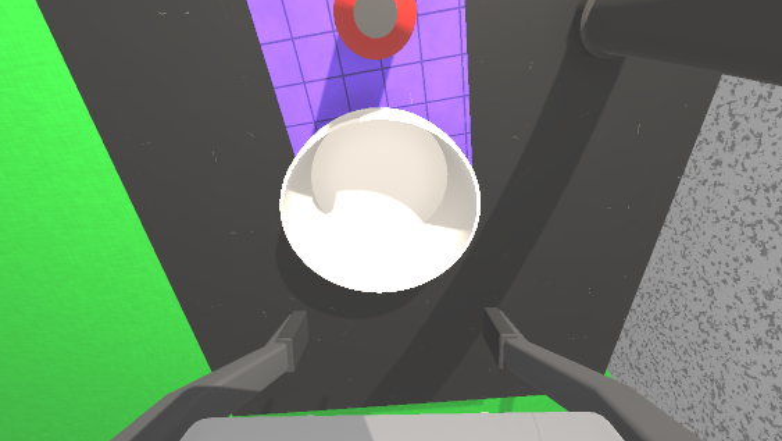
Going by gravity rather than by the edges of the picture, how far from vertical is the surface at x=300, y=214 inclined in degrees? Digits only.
9
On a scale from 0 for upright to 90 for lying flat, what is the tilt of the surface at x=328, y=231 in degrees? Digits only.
15
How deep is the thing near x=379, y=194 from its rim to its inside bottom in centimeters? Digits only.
10
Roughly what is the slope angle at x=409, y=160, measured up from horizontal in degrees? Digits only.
0
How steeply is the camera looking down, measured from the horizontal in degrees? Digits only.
60
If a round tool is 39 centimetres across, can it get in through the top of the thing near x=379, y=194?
no
